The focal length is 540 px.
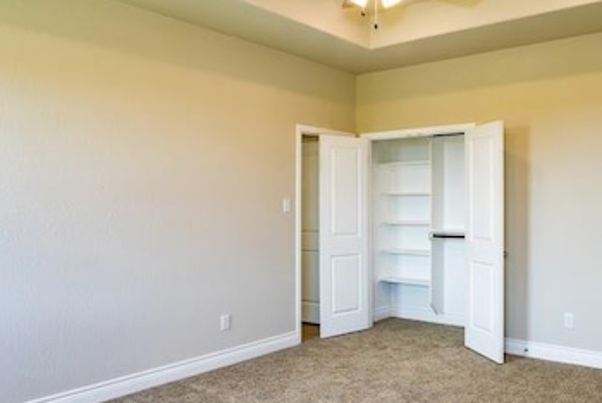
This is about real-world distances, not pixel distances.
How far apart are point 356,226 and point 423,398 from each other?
2.23 metres

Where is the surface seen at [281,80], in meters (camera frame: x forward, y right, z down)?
(5.05, -0.16, -1.12)

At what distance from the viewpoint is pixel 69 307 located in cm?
367

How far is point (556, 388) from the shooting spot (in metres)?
3.63

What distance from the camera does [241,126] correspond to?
185 inches

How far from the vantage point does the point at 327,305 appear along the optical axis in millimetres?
5356

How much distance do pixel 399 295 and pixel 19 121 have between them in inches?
166

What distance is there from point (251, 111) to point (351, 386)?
2.45m

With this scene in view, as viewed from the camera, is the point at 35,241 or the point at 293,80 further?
the point at 293,80

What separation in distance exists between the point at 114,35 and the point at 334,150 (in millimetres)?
2287

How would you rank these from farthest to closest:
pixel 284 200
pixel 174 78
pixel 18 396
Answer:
pixel 284 200 → pixel 174 78 → pixel 18 396

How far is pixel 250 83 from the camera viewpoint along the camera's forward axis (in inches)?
189

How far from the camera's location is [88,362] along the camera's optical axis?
148 inches

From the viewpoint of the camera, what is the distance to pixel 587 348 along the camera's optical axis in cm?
416

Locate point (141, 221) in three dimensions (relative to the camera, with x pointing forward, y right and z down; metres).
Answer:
(4.04, -1.12, 0.14)

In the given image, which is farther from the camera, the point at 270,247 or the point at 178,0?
the point at 270,247

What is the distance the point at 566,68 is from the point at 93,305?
4084 mm

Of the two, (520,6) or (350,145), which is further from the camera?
(350,145)

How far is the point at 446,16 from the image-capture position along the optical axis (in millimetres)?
4399

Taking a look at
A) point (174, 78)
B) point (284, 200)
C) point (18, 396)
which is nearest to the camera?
point (18, 396)

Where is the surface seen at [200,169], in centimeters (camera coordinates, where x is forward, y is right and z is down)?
(440, -77, -25)

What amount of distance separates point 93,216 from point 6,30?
1217mm

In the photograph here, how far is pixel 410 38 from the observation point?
15.3 ft
